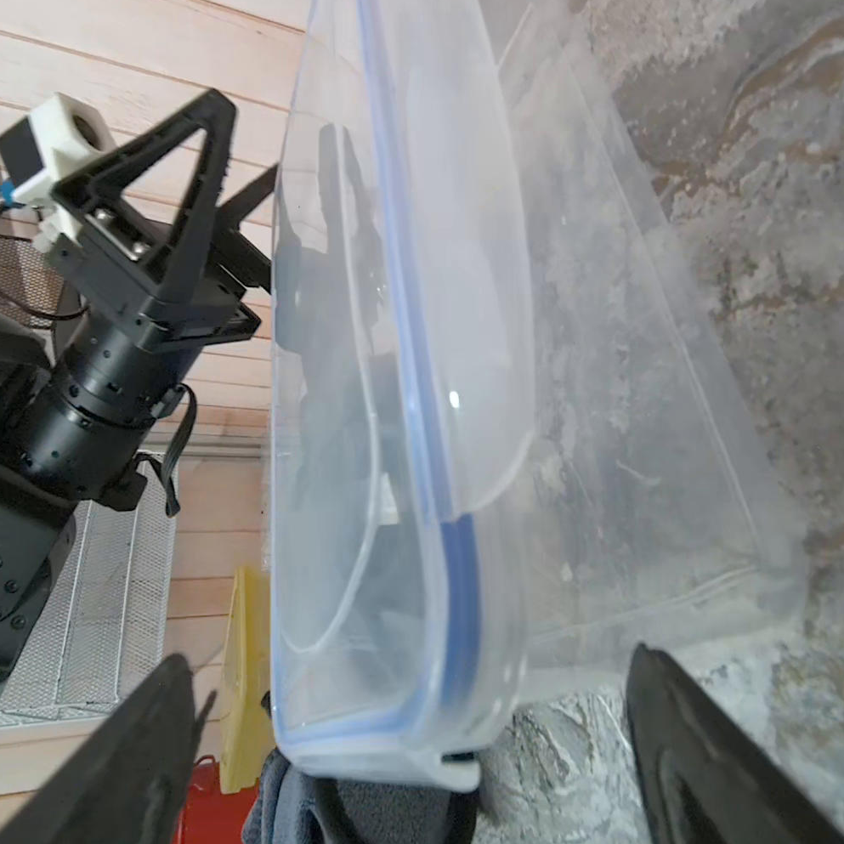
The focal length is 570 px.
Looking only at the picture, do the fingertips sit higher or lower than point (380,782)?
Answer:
higher
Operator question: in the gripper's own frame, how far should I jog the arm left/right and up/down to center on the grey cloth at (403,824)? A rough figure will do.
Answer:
0.01 meters left / 0.15 meters down
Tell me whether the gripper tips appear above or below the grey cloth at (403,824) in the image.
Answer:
above
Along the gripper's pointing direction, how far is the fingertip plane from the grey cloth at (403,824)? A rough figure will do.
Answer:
0.06 meters
